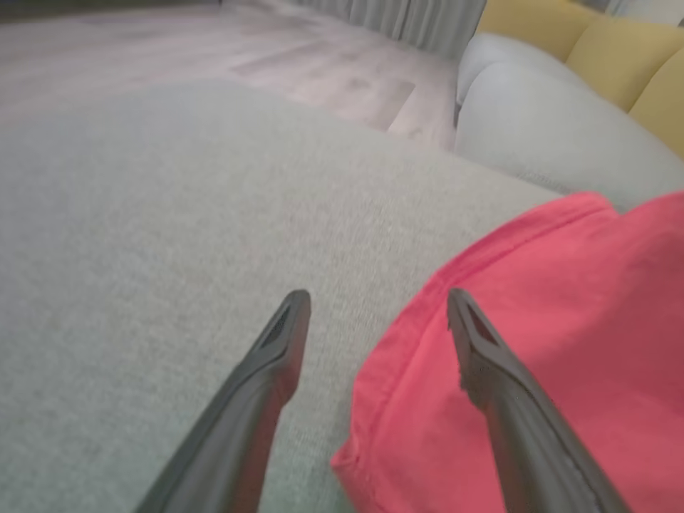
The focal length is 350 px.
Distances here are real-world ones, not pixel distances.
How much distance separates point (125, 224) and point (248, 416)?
164mm

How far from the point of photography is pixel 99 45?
1.420 meters

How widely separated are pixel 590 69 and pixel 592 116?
134.6cm

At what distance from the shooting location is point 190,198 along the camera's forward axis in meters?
0.217

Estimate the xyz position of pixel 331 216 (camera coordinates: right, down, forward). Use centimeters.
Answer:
(-0.6, -2.6, 22.5)

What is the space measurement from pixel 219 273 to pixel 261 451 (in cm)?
12.0

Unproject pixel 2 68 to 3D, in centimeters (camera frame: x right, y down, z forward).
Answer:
(-104.5, -58.1, 112.4)

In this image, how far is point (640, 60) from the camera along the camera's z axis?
127.8 centimetres

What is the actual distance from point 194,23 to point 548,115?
203.4cm

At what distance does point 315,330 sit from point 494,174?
28.4 cm

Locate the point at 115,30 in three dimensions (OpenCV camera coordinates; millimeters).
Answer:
(-989, -990, 1602)

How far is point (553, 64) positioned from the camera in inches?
63.01

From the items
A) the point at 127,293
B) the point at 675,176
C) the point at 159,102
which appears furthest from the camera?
the point at 675,176

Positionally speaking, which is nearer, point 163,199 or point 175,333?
point 175,333

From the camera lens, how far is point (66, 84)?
1127 millimetres

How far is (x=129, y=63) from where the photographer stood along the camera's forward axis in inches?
53.34

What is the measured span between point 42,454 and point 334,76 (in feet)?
6.506

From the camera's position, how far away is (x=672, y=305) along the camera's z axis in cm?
14.4

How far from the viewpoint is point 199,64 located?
1.503 meters

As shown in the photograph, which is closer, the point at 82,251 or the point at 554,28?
the point at 82,251

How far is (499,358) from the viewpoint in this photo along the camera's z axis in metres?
0.074

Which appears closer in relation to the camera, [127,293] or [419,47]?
[127,293]

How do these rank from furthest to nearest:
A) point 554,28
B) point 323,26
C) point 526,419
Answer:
point 323,26 > point 554,28 > point 526,419
